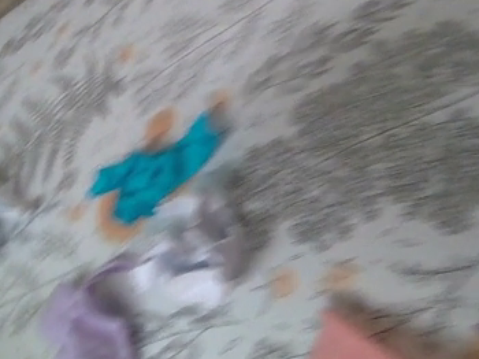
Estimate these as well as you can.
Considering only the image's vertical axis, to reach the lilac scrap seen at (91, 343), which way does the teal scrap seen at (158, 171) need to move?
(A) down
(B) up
(A) down
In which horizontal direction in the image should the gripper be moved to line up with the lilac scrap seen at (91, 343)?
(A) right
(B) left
(B) left
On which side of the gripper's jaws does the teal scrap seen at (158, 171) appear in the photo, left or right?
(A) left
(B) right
(A) left
